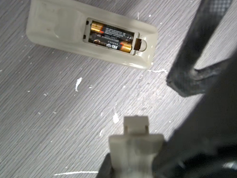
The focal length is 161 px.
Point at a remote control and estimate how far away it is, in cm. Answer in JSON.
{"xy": [58, 26], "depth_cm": 15.6}
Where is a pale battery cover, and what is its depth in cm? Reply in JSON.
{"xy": [133, 153], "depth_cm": 6.9}
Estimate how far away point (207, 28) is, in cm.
7.1
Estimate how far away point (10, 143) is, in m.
0.18
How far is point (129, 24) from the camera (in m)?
0.17
